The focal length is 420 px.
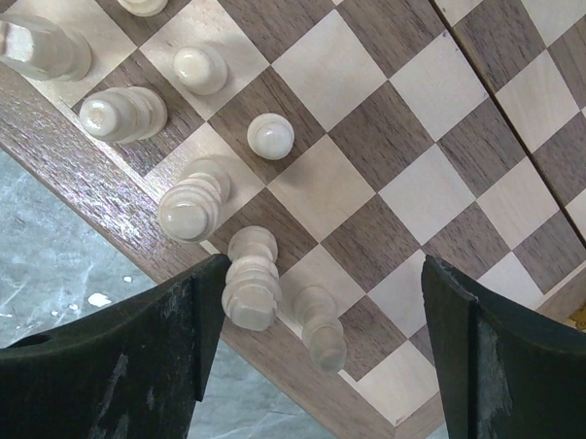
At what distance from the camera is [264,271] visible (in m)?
0.128

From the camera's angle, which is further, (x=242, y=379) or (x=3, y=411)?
(x=242, y=379)

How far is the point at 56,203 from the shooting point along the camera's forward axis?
0.178 metres

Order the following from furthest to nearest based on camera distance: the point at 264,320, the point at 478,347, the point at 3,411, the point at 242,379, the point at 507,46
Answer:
1. the point at 242,379
2. the point at 507,46
3. the point at 264,320
4. the point at 478,347
5. the point at 3,411

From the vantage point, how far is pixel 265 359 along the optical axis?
17.9 centimetres

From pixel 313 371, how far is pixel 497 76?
0.142 meters

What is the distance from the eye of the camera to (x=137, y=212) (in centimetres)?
15.7

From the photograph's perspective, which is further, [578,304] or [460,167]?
[578,304]

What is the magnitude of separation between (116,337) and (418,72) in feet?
0.425

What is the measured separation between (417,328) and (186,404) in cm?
10.7

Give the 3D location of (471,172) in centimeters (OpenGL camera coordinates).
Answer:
(7.2, 1.9, -16.3)

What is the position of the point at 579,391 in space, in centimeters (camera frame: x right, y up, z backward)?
(3.5, -2.1, -4.8)

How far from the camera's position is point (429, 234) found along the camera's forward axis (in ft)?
0.555

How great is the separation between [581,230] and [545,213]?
22 mm

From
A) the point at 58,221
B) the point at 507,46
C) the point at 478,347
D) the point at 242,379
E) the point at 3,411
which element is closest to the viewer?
the point at 3,411

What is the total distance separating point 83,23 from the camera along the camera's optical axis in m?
0.139

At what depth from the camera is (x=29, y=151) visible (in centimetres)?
14.9

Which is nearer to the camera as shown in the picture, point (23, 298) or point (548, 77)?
point (548, 77)

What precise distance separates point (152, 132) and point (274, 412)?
5.88 inches

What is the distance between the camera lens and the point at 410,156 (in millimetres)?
159

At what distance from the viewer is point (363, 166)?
159 millimetres

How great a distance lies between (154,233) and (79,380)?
0.309 ft

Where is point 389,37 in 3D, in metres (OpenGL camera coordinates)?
(0.035, 0.065, -0.147)
